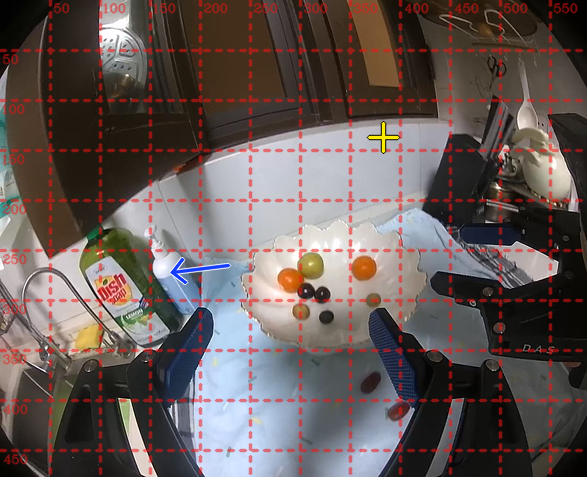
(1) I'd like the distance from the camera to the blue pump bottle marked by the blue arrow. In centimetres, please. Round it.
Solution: Somewhere near 34 cm.
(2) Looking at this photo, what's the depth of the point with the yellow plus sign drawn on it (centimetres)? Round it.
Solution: Around 42 cm.
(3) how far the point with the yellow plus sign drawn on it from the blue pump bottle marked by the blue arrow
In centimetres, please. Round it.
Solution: About 50 cm.
